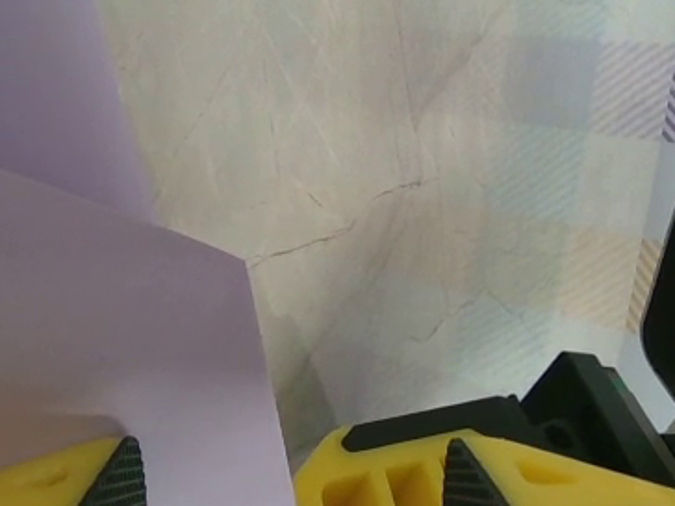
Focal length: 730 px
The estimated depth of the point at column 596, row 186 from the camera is 41 cm.
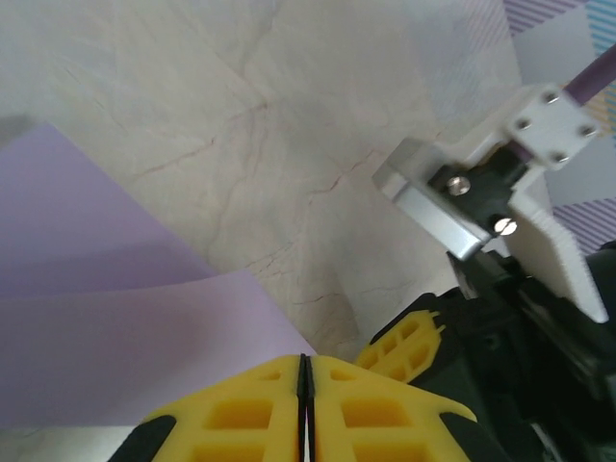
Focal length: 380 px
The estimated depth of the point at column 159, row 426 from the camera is 6 cm.
